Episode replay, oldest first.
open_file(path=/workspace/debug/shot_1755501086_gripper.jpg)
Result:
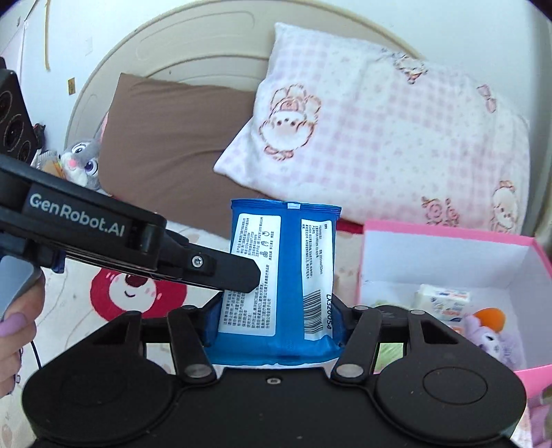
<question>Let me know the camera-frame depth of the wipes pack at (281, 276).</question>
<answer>12.5 cm</answer>
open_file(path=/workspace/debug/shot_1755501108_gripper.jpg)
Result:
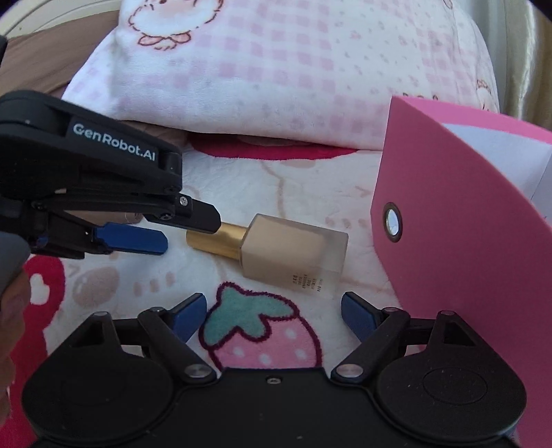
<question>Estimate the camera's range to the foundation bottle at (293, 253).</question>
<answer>15.4 cm</answer>
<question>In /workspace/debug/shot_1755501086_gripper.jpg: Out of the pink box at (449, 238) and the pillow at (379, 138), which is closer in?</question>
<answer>the pink box</answer>
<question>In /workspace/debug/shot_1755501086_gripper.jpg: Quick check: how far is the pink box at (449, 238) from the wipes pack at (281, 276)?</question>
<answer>28.1 cm</answer>
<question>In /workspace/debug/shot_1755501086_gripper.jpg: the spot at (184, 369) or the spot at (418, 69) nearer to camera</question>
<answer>the spot at (184, 369)</answer>
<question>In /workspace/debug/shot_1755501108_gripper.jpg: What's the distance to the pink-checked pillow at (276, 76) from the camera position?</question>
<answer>21.0 cm</answer>
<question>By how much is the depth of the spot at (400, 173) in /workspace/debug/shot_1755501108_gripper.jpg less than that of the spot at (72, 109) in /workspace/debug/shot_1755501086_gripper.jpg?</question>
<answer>64.9 cm</answer>
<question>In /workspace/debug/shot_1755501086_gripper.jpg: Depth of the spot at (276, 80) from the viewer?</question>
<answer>42.6 cm</answer>
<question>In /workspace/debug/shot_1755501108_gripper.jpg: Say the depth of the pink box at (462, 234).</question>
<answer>8.7 cm</answer>
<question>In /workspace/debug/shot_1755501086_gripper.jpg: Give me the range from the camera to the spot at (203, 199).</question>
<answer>49.8 cm</answer>
